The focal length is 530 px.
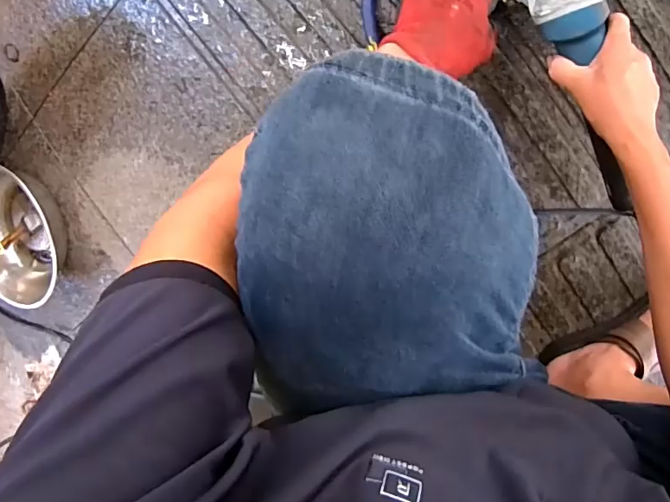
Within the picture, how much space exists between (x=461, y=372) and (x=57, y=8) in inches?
28.50

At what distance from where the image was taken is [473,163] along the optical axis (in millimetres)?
190

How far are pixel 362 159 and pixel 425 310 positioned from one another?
67 mm

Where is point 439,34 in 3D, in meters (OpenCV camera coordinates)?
(0.087, -0.176, 0.407)

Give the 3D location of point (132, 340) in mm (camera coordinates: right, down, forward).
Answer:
(-92, 43, 230)

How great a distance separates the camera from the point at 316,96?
0.679ft

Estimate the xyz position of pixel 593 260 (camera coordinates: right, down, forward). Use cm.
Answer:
(31.8, 1.8, 60.3)

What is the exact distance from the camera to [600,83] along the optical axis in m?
0.396

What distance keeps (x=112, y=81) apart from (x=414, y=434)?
63.4 cm

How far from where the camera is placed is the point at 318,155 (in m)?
0.196

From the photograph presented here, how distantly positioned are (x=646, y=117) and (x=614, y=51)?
0.213 ft

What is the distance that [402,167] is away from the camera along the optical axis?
183mm

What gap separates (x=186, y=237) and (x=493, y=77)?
0.407 m

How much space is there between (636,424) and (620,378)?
15.9 cm

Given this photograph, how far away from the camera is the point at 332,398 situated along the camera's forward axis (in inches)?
11.13

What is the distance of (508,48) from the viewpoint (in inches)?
21.03

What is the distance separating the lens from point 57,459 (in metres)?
0.176

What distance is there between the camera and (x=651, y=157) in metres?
0.363
